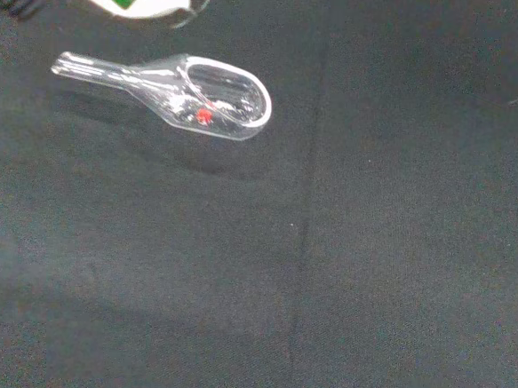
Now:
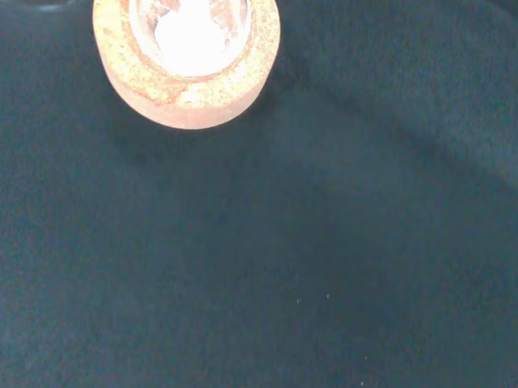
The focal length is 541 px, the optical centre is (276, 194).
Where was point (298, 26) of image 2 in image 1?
out of view
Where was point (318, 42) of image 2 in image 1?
out of view
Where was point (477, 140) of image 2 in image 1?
[70, 274]
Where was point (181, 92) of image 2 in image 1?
out of view
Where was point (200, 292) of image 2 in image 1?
out of view
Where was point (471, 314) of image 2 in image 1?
out of view
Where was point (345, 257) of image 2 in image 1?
out of view
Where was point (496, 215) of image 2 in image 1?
[104, 359]
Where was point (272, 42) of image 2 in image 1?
out of view
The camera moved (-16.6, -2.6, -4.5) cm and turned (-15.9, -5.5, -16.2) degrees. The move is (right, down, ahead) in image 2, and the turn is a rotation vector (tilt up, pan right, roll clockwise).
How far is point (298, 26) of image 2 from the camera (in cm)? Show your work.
Match in image 1: out of view, so can't triangulate
Estimated depth ≈ 27.3 cm
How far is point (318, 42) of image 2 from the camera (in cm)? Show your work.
Match in image 1: out of view, so can't triangulate
Estimated depth ≈ 27.3 cm
